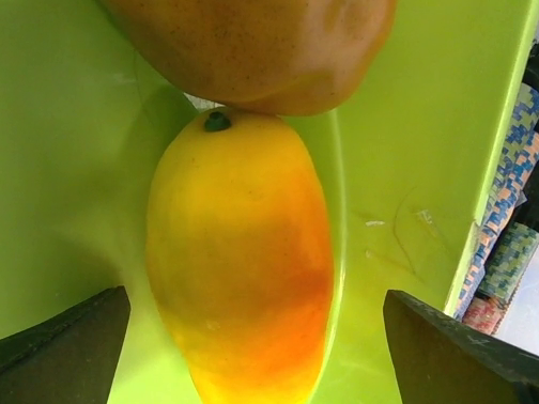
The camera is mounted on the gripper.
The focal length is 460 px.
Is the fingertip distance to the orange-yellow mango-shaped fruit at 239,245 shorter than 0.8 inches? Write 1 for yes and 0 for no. 0
